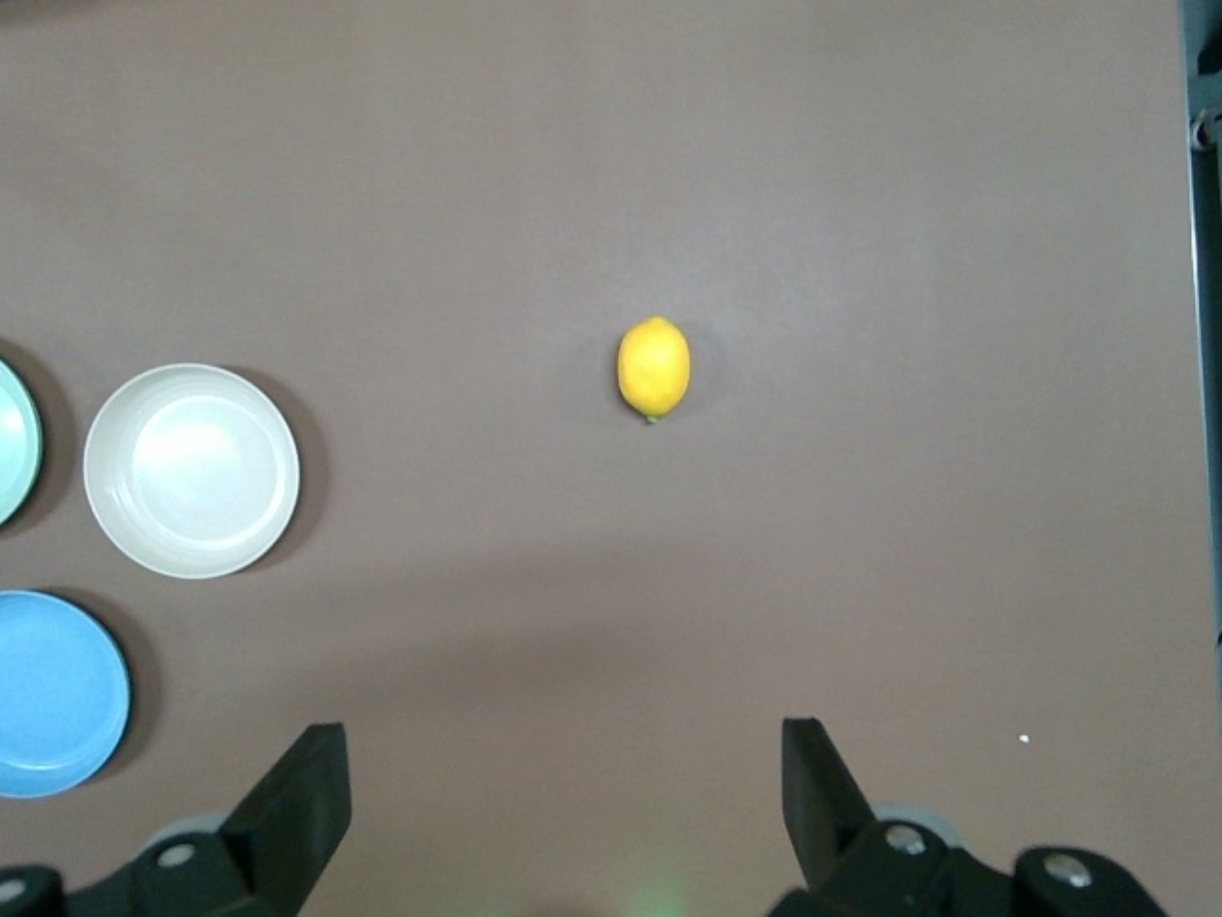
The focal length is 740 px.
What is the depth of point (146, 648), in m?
0.712
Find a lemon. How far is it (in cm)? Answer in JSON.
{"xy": [655, 358], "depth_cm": 63.3}
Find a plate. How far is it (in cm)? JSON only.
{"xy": [193, 469], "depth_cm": 69.0}
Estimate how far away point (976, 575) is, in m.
0.709
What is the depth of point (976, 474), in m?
0.702
